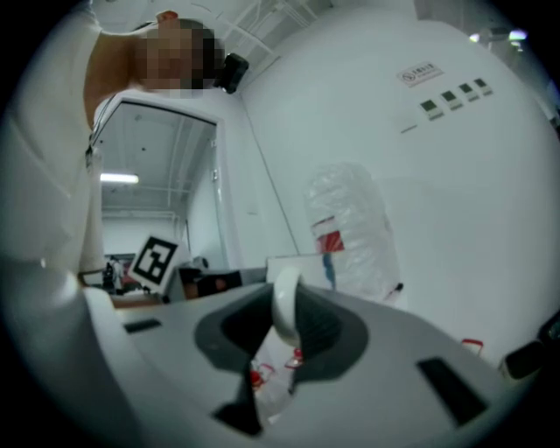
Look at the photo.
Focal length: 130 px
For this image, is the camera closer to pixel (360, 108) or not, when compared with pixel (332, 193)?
no

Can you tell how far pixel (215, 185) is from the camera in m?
0.858 m

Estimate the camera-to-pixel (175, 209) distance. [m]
3.381 m

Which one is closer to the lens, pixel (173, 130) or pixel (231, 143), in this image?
pixel (231, 143)

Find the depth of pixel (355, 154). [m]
0.511 m

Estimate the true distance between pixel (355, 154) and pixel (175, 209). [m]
4.570 m

